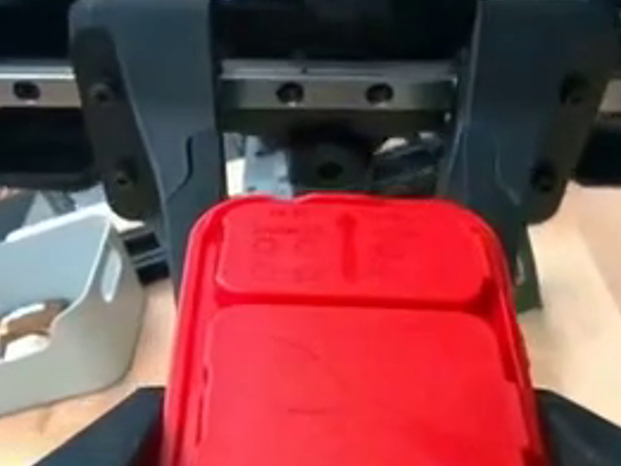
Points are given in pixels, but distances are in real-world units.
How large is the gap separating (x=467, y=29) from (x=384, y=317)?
0.323 feet

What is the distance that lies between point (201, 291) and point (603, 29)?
0.098m

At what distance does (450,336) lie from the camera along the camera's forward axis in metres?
0.096

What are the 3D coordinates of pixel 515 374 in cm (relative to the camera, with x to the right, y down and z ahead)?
(2.5, 1.7, 9.3)

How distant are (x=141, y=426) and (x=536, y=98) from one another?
10.1 cm

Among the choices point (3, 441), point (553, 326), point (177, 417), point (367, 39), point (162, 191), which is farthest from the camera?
point (3, 441)

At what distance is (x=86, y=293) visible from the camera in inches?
21.74

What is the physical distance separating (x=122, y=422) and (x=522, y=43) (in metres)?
0.106

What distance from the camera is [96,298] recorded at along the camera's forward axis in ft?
1.845

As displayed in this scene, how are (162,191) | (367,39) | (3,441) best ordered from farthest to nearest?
(3,441), (367,39), (162,191)

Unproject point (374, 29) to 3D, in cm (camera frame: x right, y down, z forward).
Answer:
(1.4, -4.4, 17.5)

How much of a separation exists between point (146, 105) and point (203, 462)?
3.36 inches

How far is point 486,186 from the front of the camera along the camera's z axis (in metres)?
0.145

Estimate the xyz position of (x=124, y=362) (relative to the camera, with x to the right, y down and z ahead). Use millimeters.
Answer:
(-144, 100, 583)

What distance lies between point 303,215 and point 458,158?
48mm

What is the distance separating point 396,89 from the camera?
17.6 centimetres

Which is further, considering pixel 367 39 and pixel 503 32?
pixel 367 39

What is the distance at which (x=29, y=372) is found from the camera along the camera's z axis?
0.561 m

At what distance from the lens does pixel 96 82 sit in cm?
15.8

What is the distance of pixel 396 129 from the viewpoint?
0.617 ft

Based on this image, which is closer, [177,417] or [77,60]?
[177,417]

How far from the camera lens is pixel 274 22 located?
173mm

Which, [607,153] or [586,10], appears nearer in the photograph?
[586,10]
